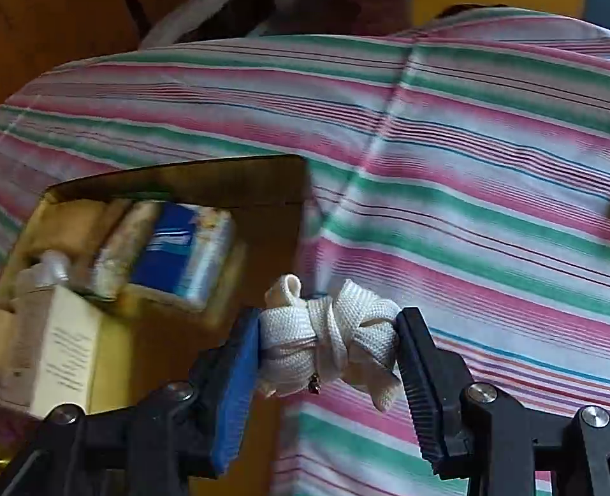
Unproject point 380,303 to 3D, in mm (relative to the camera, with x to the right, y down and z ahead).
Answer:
(23, 17, 118)

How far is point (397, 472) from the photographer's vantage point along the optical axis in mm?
187

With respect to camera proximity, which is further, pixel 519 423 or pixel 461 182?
pixel 461 182

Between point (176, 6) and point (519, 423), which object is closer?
point (519, 423)

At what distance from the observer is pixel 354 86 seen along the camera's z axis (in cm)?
36.7

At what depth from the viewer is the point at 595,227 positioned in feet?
0.78

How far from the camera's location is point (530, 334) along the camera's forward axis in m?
0.21

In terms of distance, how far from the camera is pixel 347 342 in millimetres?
111

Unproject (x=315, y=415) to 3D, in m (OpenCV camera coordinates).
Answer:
(0.005, 0.097, 0.213)

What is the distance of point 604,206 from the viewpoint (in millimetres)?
244

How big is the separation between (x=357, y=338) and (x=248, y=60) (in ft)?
1.39

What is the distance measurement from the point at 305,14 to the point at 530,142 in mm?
757

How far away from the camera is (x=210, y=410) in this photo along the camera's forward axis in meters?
0.08

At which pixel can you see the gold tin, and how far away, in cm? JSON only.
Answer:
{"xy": [178, 176], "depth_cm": 30.0}

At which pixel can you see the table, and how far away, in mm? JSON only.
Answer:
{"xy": [491, 163], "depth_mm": 286}

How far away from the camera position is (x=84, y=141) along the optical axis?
443 millimetres

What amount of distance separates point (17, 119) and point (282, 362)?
76.9cm

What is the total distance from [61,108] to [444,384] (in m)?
0.68
